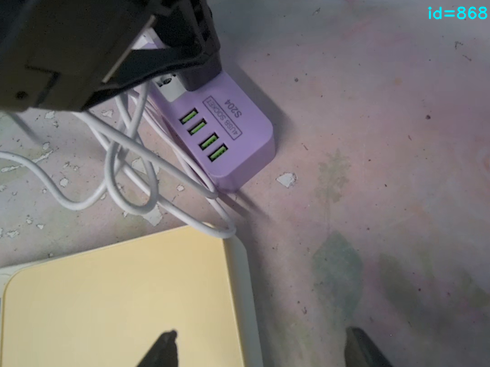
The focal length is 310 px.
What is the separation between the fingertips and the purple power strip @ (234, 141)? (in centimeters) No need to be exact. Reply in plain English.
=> My estimate: 11 centimetres.
